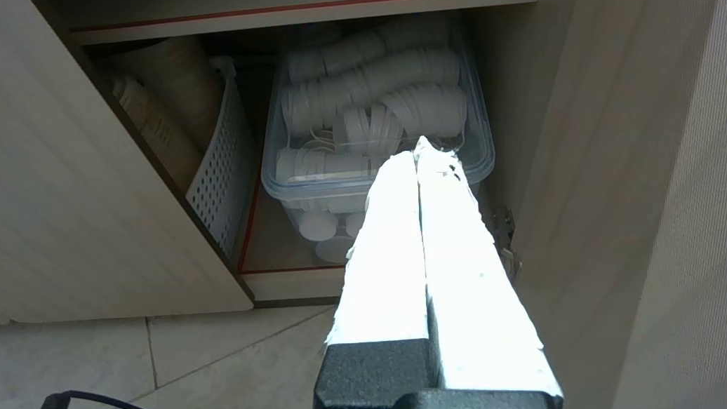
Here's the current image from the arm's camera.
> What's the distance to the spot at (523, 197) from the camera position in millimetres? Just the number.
538
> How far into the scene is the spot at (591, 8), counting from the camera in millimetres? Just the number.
311
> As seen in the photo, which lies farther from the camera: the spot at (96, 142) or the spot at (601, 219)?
spot at (96, 142)
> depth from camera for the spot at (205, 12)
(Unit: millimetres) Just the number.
462
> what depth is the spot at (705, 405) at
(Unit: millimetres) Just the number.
261
